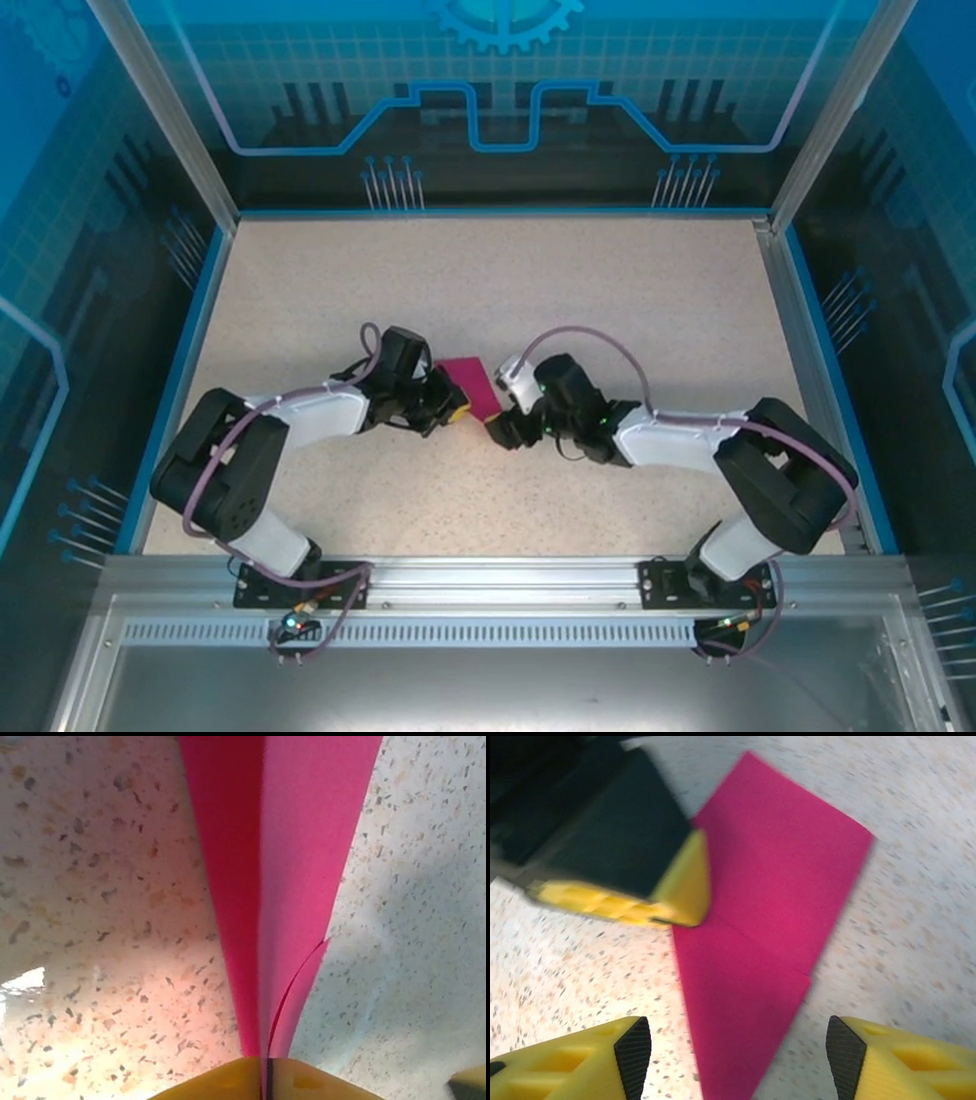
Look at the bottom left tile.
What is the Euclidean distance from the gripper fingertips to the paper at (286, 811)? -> It's 6.1 cm.
